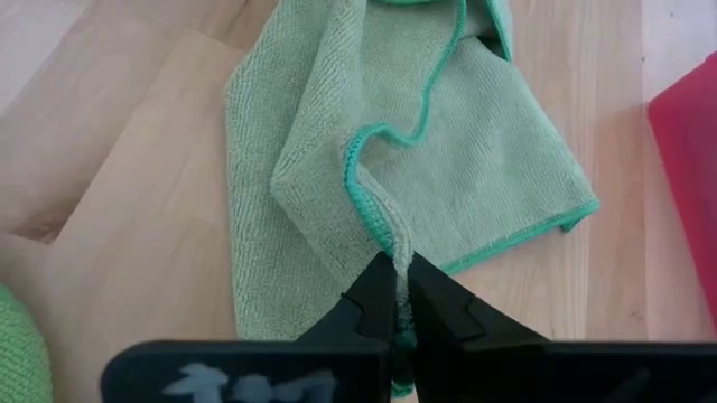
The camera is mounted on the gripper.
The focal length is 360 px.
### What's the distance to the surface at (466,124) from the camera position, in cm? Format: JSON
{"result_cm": 22.4}

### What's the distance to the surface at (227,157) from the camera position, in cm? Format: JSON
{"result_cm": 18.4}

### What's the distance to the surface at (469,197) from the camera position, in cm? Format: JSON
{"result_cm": 21.5}

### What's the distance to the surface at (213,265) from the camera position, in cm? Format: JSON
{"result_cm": 17.3}

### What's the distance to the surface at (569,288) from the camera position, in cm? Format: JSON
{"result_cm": 22.7}

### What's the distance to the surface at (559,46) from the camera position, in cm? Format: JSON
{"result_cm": 29.1}

